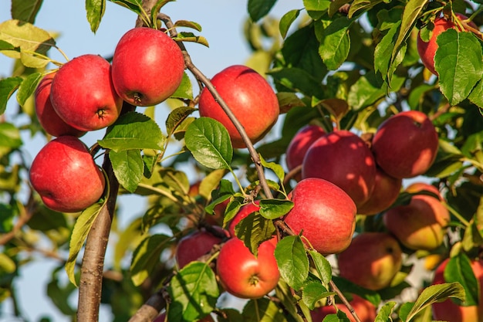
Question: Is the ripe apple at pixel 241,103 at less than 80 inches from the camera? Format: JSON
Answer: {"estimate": true}

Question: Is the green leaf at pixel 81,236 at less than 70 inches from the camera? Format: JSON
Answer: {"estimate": true}

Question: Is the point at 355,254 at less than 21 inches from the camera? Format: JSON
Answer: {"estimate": false}

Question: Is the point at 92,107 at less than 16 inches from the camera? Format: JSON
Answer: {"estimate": false}

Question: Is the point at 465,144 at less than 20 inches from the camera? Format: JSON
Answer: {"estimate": false}

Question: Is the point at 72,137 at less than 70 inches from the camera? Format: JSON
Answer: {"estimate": true}

